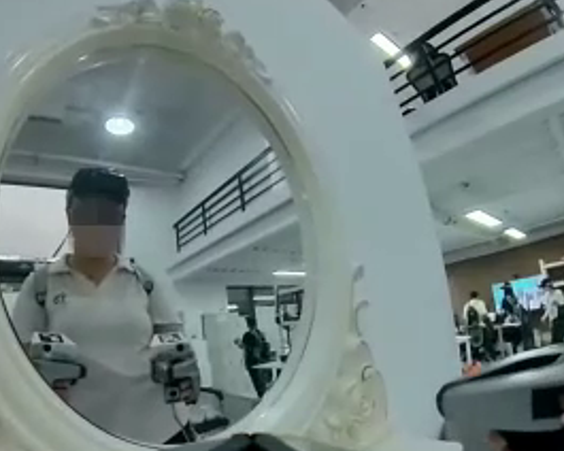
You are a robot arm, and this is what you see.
Prompt: What distance separates the point at (435,149) from the point at (503,28), in inches?
Response: Approximately 53.5 inches

Prompt: How much deeper does the point at (435,149) sit in the image than the point at (126,20), in inches?
Response: Approximately 95.4 inches

Prompt: Depth comparison between the point at (503,28) and the point at (26,9): which is farther?
Response: The point at (503,28)

Prompt: In this picture, how far from the camera is the point at (15,396), in inches?
Response: Approximately 7.3 inches

Prompt: Measure the point at (5,222) to the point at (541,226), straight line. Answer in inches.
Response: Approximately 268.4 inches

Prompt: closer one? the point at (541,226) / the point at (5,222)
Response: The point at (5,222)

